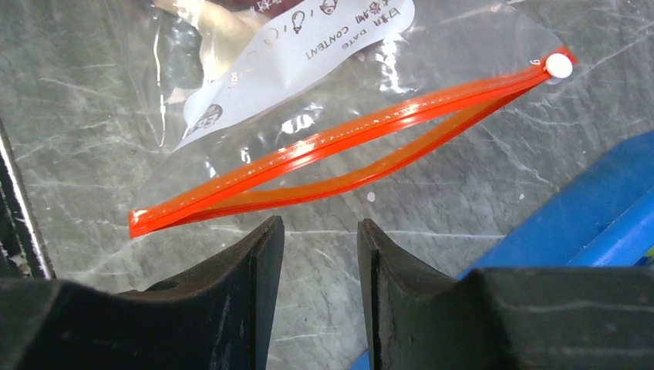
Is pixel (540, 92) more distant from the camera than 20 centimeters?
yes
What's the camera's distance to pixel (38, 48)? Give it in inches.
9.0
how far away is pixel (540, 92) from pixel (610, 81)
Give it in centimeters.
7.4
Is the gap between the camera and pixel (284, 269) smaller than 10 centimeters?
no
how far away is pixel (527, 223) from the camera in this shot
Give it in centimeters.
26.5
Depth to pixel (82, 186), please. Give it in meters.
0.227
